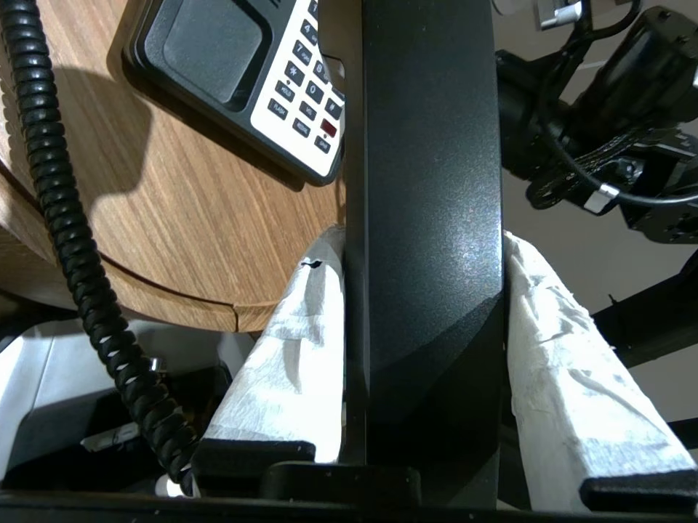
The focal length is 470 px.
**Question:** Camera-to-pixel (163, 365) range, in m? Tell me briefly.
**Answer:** It's roughly 0.738 m from the lens.

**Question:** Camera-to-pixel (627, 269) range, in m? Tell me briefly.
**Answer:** It's roughly 0.886 m from the lens.

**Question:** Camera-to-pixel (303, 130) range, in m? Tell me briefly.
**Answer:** It's roughly 0.328 m from the lens.

